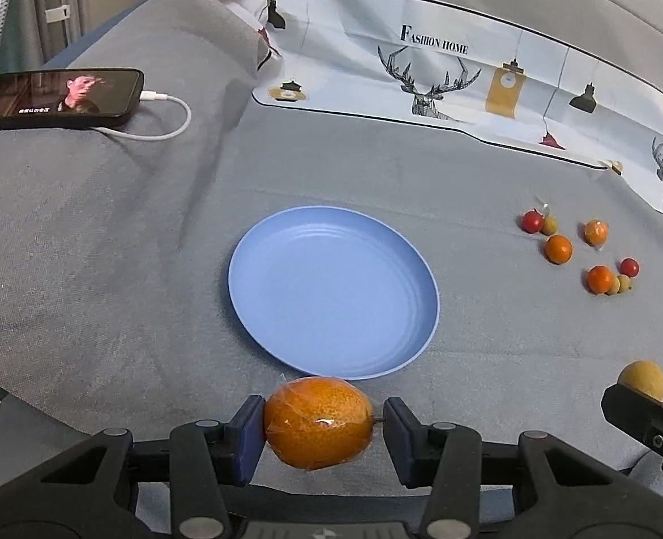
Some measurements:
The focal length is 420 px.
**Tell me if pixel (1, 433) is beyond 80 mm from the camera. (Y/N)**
Y

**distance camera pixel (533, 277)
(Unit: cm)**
about 48.2 cm

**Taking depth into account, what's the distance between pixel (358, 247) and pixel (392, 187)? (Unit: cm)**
about 13.7 cm

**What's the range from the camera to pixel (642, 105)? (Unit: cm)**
about 63.7 cm

